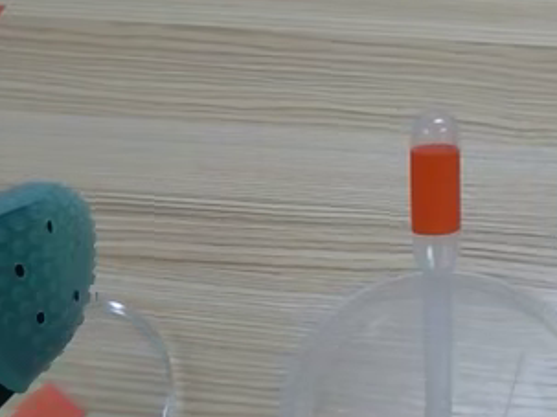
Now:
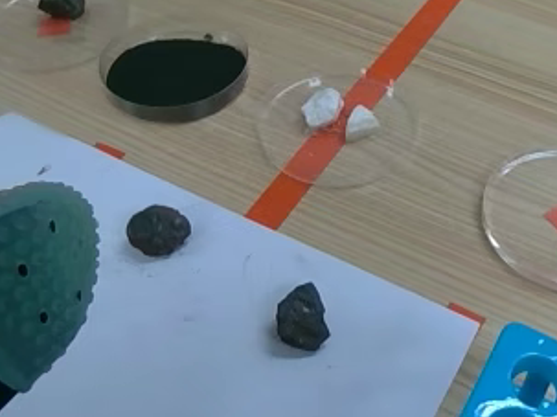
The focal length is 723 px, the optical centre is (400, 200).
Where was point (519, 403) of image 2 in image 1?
out of view
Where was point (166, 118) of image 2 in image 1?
out of view
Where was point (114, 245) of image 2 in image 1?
out of view
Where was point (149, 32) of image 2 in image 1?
out of view
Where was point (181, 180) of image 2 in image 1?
out of view
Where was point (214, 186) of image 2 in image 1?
out of view
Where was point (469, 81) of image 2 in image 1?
out of view
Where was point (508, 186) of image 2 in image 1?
out of view
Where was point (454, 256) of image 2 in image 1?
out of view
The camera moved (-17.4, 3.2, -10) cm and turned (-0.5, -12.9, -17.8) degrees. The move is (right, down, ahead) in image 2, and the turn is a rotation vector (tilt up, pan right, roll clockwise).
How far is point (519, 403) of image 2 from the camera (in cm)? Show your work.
Match in image 1: out of view, so can't triangulate
Depth by eye: about 24.0 cm
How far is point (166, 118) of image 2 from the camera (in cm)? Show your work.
Match in image 1: out of view, so can't triangulate
Depth by eye: about 41.8 cm
